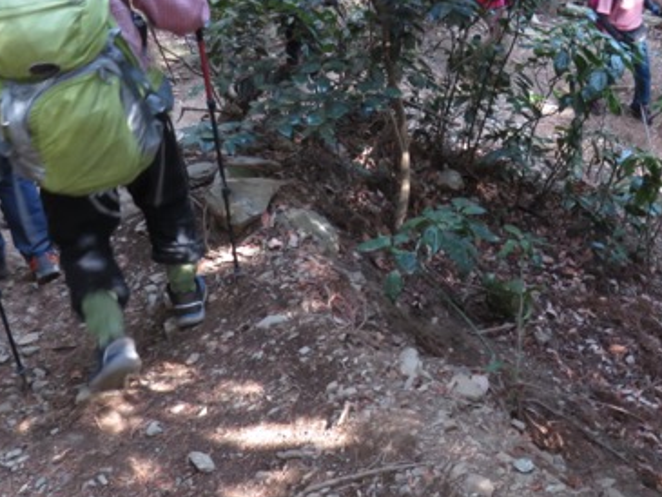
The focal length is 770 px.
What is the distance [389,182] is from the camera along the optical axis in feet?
16.5

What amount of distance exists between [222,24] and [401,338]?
195 centimetres

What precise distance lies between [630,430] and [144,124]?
2674mm

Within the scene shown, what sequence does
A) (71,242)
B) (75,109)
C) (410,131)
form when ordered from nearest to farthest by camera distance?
(75,109) < (71,242) < (410,131)

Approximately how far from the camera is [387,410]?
3.12 m

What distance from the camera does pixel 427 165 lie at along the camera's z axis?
5459 mm

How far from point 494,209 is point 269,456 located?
9.58 ft

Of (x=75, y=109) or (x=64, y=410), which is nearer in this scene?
(x=75, y=109)

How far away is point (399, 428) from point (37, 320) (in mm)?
2132

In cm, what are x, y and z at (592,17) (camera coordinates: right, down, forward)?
(175, -155, 488)

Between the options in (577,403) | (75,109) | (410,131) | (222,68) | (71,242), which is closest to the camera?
(75,109)

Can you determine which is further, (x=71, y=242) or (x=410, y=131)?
(x=410, y=131)

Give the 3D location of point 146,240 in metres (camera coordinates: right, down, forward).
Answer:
(-0.97, -0.06, 4.43)

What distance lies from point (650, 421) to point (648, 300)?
1.64 m

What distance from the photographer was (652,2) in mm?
7528

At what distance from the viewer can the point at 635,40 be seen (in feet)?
22.5

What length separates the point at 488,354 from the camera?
401 cm

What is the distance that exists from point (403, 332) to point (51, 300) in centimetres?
188

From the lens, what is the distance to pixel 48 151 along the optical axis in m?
2.70

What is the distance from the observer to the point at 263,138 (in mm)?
5075

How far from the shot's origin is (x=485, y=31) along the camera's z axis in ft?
16.7

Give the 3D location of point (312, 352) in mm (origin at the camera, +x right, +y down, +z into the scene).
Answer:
(-59, 437, 3453)

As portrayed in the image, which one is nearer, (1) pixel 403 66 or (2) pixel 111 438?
(2) pixel 111 438
